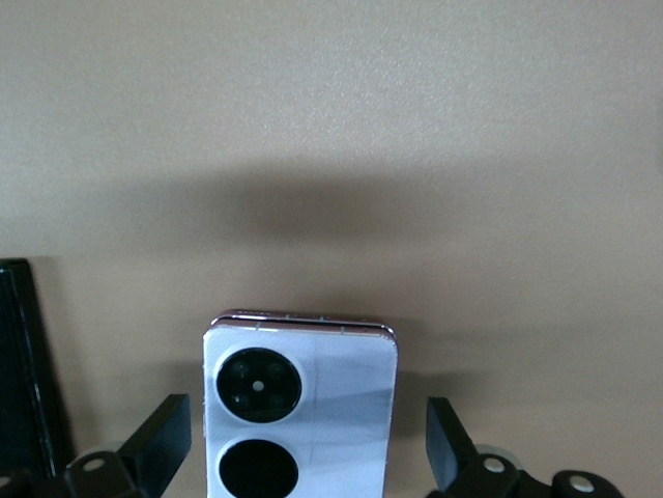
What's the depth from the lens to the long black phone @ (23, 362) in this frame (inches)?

Somewhere near 6 in.

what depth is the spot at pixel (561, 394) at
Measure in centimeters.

Estimated at 17 cm.

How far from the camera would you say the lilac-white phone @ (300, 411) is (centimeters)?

Somewhere near 15 cm.

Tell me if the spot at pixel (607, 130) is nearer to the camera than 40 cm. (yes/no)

yes

